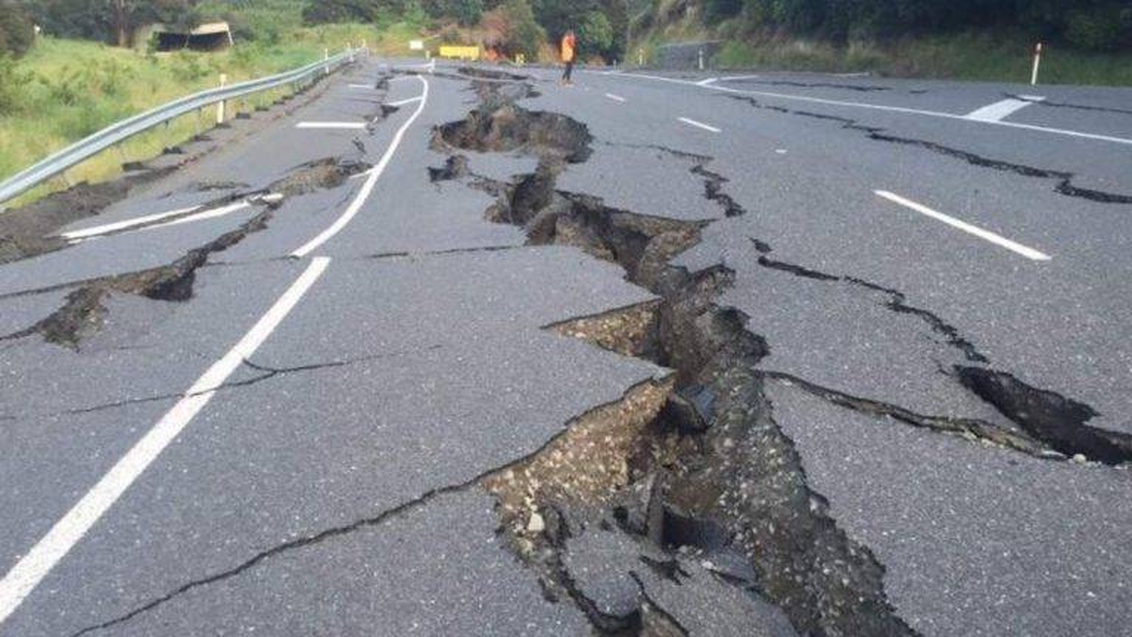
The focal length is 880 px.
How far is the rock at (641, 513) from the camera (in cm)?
369.7
